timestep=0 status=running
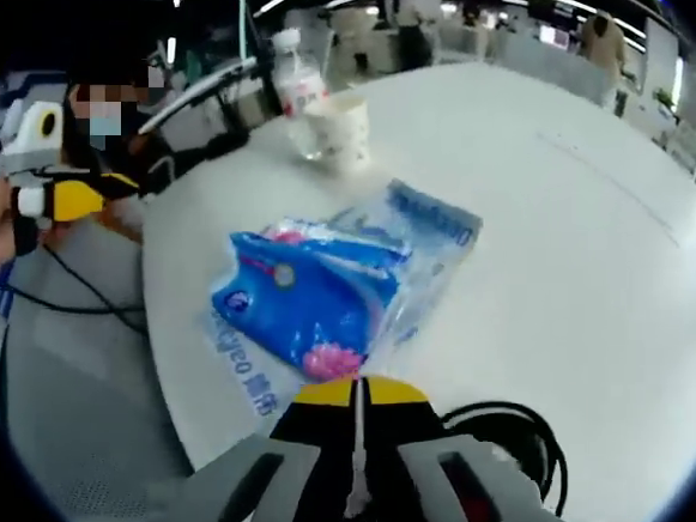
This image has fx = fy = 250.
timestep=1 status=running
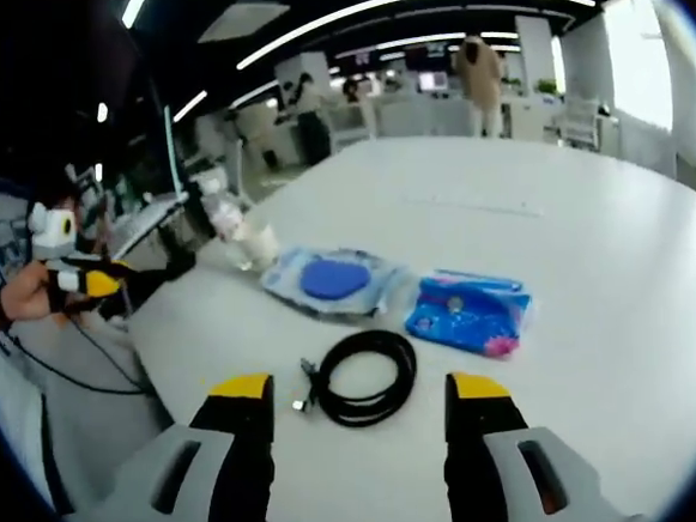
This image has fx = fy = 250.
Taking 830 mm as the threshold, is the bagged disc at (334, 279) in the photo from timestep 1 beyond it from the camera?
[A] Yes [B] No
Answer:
[B] No
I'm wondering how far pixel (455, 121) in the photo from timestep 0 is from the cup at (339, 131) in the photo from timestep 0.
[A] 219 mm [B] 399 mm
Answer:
[A] 219 mm
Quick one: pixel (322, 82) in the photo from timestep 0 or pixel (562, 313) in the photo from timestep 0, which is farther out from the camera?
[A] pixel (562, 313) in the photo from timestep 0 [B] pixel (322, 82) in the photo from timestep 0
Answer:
[B] pixel (322, 82) in the photo from timestep 0
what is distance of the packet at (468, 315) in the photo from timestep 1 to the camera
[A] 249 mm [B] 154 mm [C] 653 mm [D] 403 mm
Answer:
[A] 249 mm
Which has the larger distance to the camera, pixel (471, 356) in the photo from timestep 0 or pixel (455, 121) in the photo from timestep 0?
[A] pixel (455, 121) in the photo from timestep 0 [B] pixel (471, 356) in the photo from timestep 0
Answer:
[A] pixel (455, 121) in the photo from timestep 0
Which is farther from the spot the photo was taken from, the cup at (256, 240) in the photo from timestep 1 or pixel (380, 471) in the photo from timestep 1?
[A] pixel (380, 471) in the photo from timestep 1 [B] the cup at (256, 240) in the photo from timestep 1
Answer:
[B] the cup at (256, 240) in the photo from timestep 1
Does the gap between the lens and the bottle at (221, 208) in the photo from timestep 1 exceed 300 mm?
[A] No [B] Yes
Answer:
[B] Yes
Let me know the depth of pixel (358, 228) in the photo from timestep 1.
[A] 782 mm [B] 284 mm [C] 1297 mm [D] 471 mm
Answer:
[D] 471 mm
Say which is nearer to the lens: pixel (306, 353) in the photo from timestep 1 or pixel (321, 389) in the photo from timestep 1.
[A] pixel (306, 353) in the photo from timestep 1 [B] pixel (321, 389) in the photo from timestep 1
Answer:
[B] pixel (321, 389) in the photo from timestep 1
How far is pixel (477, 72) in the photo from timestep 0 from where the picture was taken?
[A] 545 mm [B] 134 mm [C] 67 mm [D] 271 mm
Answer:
[A] 545 mm
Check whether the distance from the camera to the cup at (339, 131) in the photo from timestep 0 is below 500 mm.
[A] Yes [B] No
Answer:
[A] Yes
